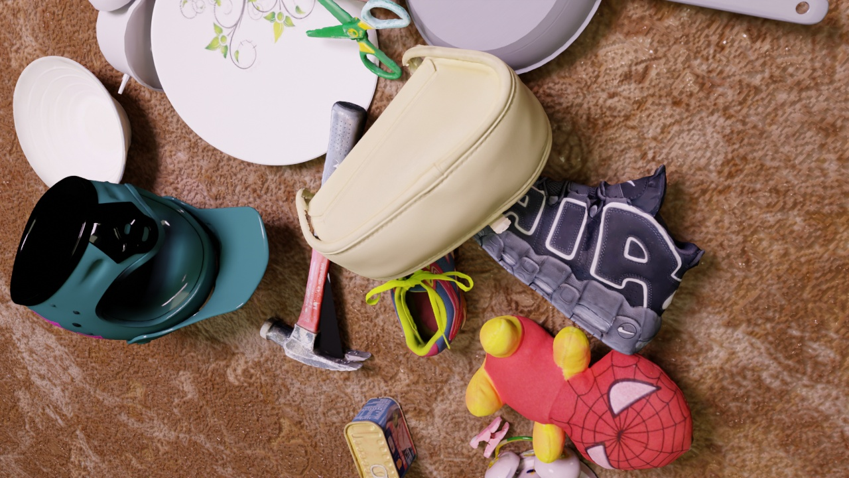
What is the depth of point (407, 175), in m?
0.49
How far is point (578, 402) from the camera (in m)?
0.55
